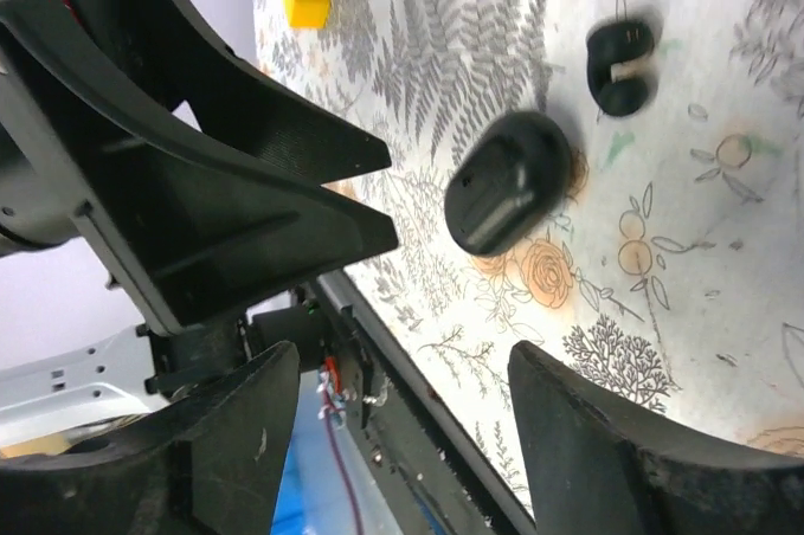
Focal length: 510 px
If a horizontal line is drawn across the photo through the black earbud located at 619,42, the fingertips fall below it.
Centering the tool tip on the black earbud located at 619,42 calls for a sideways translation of 5.8 centimeters to the right.
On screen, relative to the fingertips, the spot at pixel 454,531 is lower.
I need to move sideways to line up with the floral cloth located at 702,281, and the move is 8.2 centimeters to the right.
